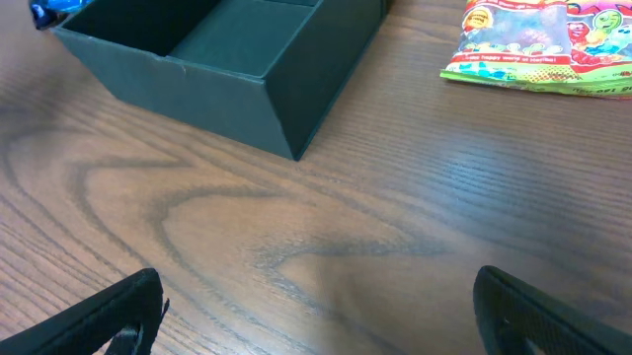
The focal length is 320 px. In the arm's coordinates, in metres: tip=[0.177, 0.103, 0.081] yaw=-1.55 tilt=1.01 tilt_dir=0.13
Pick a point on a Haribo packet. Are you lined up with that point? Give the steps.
Haribo packet: at (540, 44)
Going straight down, the gripper lands at: (345, 333)
Error right in the picture ≈ 0.153 m
Error up in the picture ≈ 0.182 m
Picture right, in the arm's axes = (cos(yaw), sin(yaw)) = (cos(-1.55), sin(-1.55)) = (0.021, -1.000)
Picture up, in the arm's axes = (-sin(yaw), cos(yaw)) = (1.000, 0.021)
Move = error right * picture right + error up * picture up = 0.153 * (0.021, -1.000) + 0.182 * (1.000, 0.021) = (0.185, -0.149) m
New position = tip + move = (0.177, 0.103) + (0.185, -0.149) = (0.362, -0.046) m
Distance to move = sqrt(0.185^2 + (-0.149)^2) = 0.238 m
Lined up (within 0.02 m)? 0.238 >= 0.02, so no
